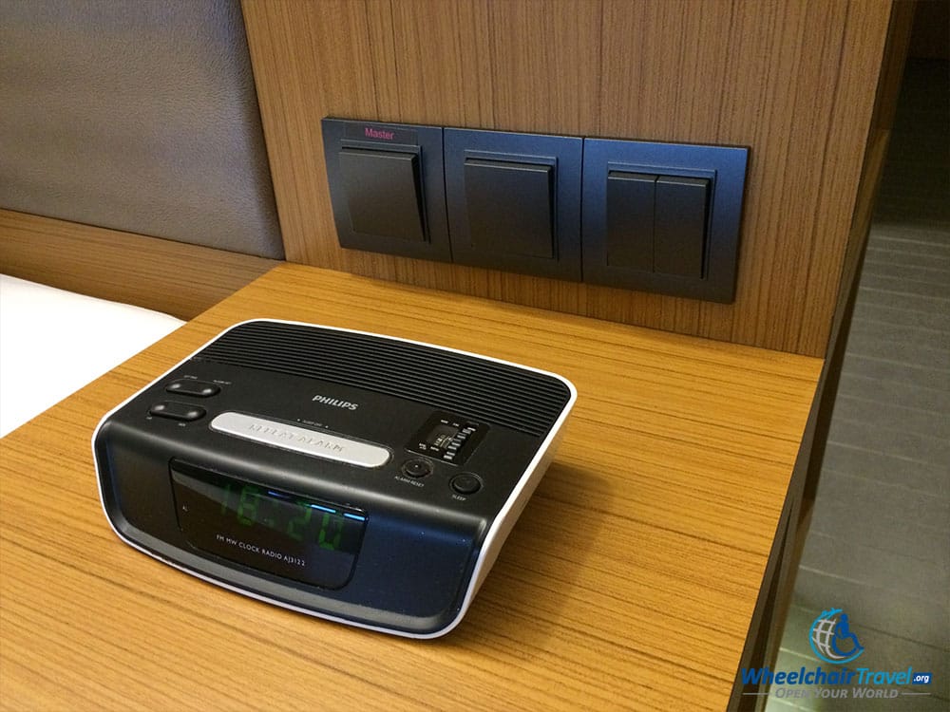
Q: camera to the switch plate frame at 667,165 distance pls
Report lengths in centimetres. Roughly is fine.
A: The switch plate frame at 667,165 sits about 61cm away.
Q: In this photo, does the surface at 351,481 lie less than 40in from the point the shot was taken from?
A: Yes.
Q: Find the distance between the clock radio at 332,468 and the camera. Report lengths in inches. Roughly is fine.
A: It's roughly 20in from the lens.
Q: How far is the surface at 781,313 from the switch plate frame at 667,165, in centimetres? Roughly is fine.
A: Estimated: 9cm.
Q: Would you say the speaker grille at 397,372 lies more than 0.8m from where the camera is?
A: No.
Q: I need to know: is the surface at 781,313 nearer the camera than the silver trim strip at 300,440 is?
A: No.
